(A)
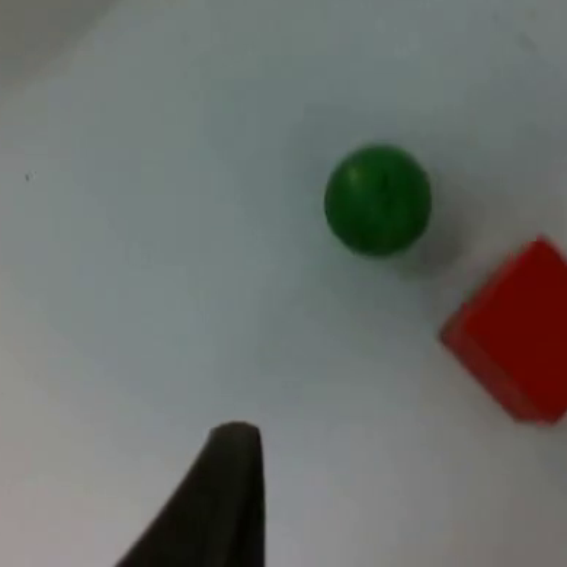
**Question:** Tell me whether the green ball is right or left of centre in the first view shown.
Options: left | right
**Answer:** right

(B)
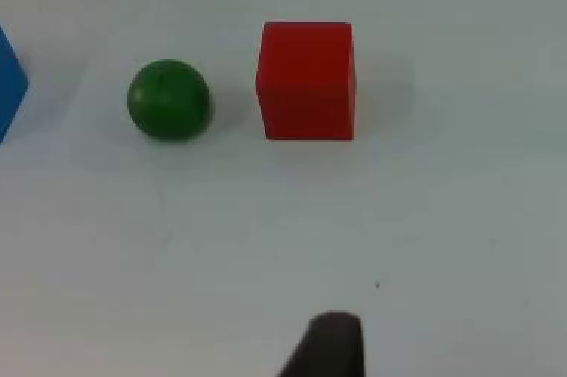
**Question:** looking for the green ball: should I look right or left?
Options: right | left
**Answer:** left

